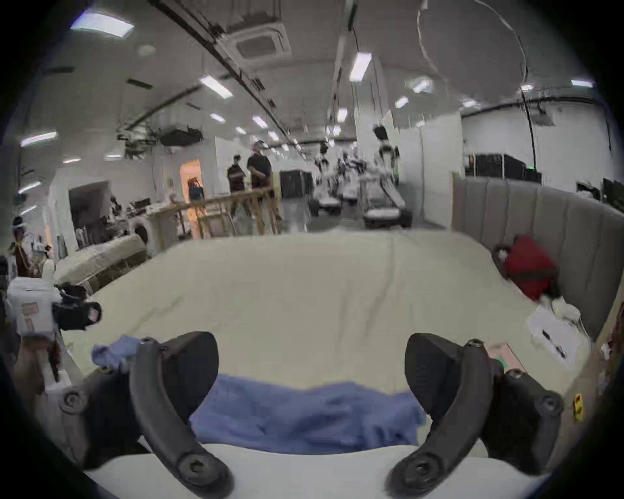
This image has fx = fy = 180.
Input: Depth ordering question: the spot at column 446, row 156 in front of the spot at column 379, row 100 relative to the camera? (Y/N)
Output: Y
Input: how far the spot at column 446, row 156 from the spot at column 179, row 297
I need it in cm. Round it. Digits only.
Output: 329
Input: Of the spot at column 256, row 239 and the spot at column 179, row 297, which one is farther from the camera?
Output: spot at column 256, row 239
Input: Guess how far the spot at column 313, row 374 is from the lens. I need it in cm. Round it. Digits only.
Output: 28
